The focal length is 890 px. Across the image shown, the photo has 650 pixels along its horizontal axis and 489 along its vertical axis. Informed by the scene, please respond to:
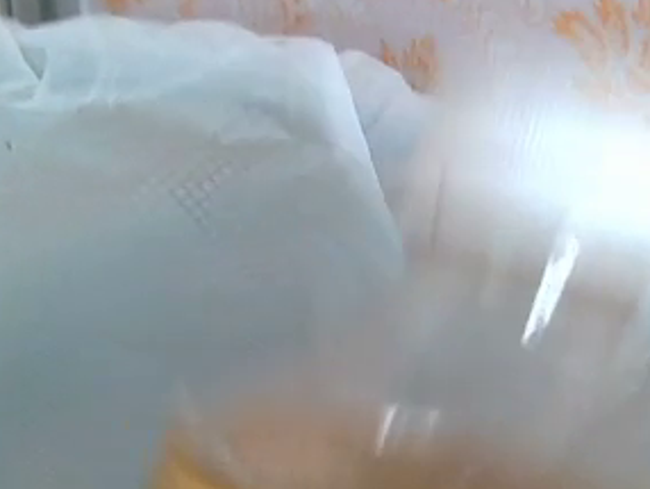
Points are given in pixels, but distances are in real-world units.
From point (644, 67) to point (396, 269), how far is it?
79 mm

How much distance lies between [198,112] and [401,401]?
0.090 m

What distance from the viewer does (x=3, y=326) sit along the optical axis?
0.220 meters

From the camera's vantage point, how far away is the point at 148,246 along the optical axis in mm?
213

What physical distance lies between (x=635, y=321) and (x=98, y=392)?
141 mm

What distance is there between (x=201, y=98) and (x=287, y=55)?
0.070ft

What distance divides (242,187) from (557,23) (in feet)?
0.316

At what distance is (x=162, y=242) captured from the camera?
0.697ft

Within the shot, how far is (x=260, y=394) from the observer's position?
0.243 meters

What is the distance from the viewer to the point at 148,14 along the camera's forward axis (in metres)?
0.436

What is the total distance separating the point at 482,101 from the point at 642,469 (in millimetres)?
128

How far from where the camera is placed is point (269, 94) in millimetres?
193

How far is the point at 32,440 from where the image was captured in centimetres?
24.3

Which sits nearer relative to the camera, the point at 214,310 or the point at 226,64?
the point at 226,64

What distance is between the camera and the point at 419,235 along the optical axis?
20.7 centimetres

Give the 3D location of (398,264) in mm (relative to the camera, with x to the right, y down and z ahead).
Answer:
(18, 5, 211)

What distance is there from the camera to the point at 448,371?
215mm

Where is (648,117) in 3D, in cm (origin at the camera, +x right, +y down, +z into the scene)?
(8.2, -3.2, 21.7)

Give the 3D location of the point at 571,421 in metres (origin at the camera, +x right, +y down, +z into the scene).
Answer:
(0.054, 0.039, 0.188)
